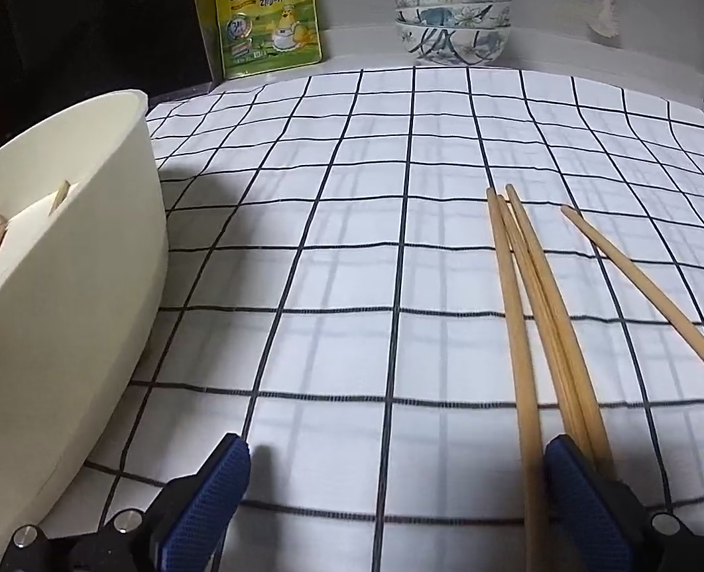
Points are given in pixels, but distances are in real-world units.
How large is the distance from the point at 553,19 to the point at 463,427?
510 mm

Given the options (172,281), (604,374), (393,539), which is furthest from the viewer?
(172,281)

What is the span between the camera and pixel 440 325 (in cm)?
14.9

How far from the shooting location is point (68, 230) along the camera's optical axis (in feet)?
0.303

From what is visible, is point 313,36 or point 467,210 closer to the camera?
point 467,210

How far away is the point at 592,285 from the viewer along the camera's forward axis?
15.4 cm

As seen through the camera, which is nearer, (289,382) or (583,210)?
(289,382)

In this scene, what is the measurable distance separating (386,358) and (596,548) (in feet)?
0.306

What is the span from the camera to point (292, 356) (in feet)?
0.481

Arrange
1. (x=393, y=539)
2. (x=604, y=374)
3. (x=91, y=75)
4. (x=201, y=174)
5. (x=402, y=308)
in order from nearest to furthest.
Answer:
(x=393, y=539)
(x=604, y=374)
(x=402, y=308)
(x=201, y=174)
(x=91, y=75)

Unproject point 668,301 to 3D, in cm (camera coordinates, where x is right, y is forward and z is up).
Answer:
(14.1, 14.2, -0.3)

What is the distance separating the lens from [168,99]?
444 mm

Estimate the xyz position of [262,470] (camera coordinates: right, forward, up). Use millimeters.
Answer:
(-29, 116, -57)

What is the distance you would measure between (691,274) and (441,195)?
0.140 m

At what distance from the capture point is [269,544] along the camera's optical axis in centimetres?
9.9

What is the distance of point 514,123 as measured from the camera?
0.884ft

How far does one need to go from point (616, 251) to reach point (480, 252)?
7.1 centimetres

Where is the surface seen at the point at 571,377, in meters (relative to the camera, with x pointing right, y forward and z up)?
(0.075, 0.123, -0.031)

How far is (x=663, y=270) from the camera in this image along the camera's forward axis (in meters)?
0.155

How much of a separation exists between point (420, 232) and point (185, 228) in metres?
0.130

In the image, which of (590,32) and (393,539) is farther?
(590,32)

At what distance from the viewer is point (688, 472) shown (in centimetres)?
9.1

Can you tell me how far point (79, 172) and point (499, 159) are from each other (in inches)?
11.34
